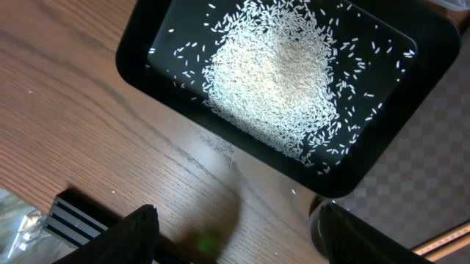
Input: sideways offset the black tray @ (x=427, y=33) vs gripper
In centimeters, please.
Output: From here, 17.5 cm right.
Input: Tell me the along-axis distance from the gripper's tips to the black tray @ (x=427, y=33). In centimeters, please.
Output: It's 16.4 cm.
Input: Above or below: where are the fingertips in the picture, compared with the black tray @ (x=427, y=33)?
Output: The fingertips appear below the black tray @ (x=427, y=33) in the picture.
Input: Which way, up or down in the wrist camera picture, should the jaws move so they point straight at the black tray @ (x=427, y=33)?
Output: Needs to go up.
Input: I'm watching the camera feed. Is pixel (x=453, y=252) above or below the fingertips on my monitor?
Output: Pixel (x=453, y=252) appears below the fingertips in the photo.
